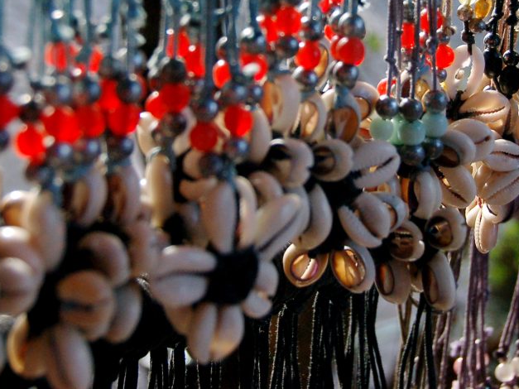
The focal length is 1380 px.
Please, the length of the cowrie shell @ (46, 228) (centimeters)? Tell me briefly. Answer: close to 1.7 cm
